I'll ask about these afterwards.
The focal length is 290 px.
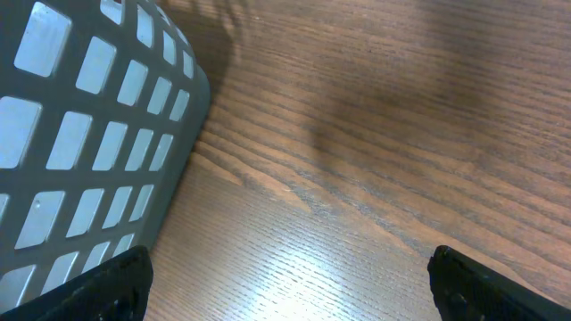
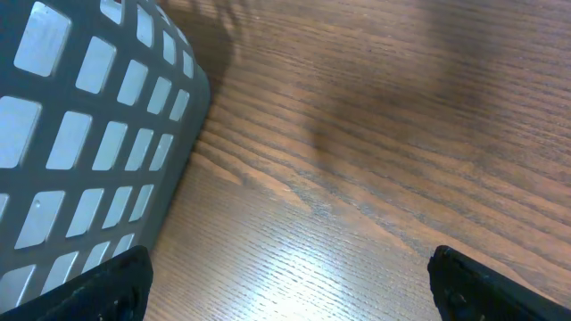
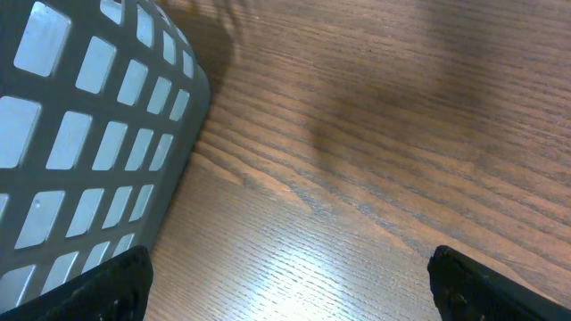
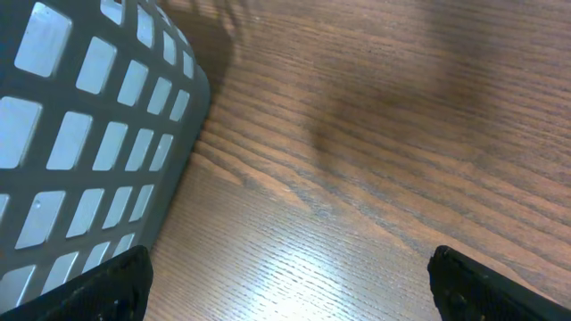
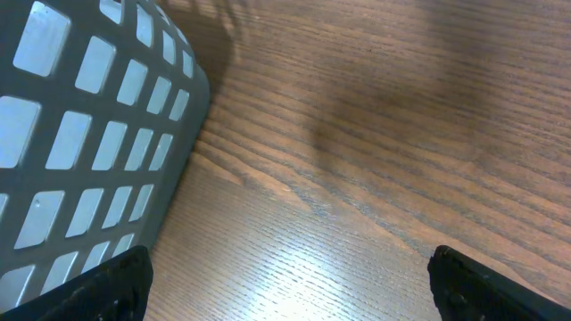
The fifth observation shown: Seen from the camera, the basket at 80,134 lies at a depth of 11.9 cm.
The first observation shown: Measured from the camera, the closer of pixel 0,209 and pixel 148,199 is pixel 0,209.
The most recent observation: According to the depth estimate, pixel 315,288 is 20.5 cm from the camera.
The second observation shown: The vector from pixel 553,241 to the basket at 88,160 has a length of 26.1 cm.
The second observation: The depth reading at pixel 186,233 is 23.2 cm.
